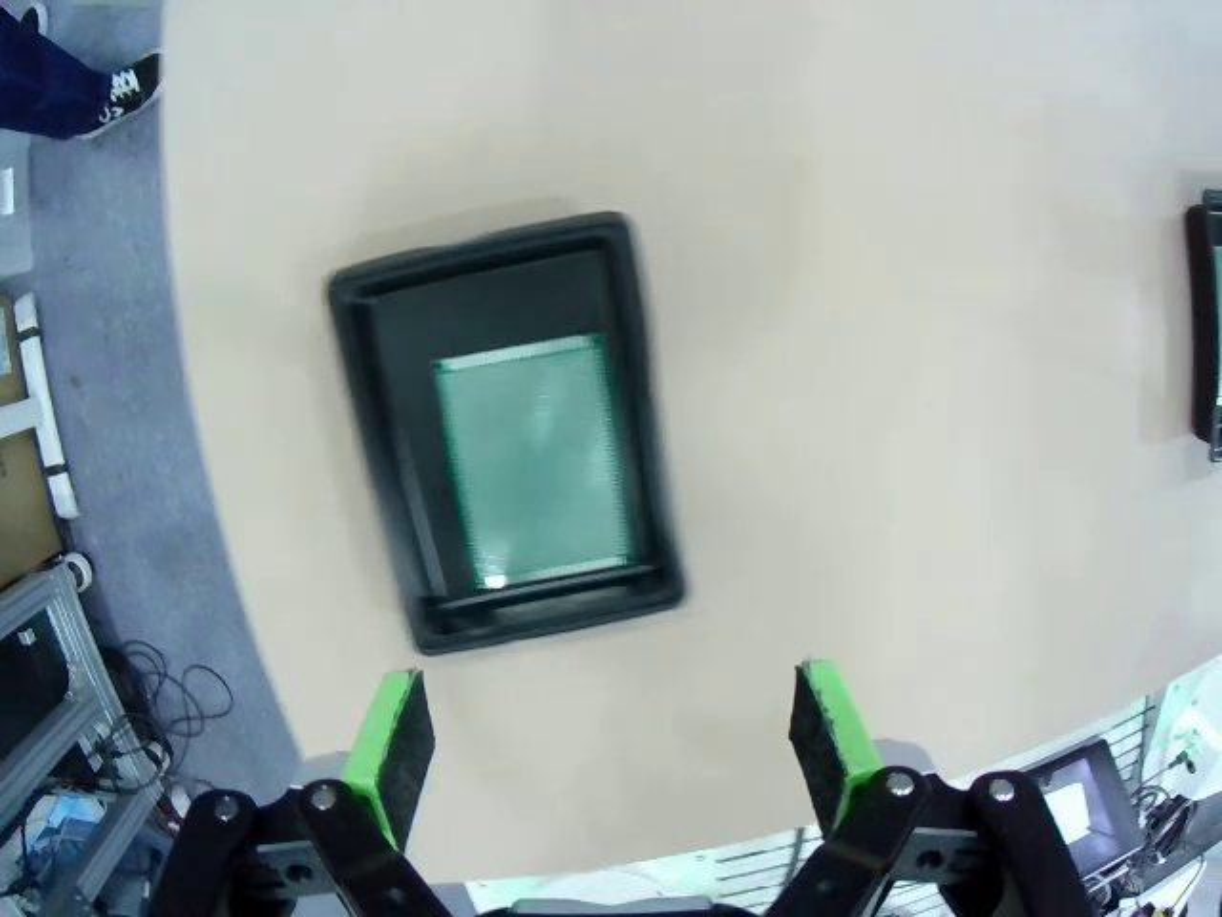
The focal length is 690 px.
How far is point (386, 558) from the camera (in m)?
0.342
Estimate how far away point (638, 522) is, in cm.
34.6
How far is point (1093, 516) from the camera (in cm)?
37.7
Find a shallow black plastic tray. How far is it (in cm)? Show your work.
Location: (545, 281)
Edge pixels: (475, 240), (550, 630)
Apparent span = √((550 − 475)² + (630 − 240)²) = 397 px
Real span ≈ 18.8 cm
Depth = focal length × real span / apparent span = 690 × 18.8 / 397 = 32.7 cm
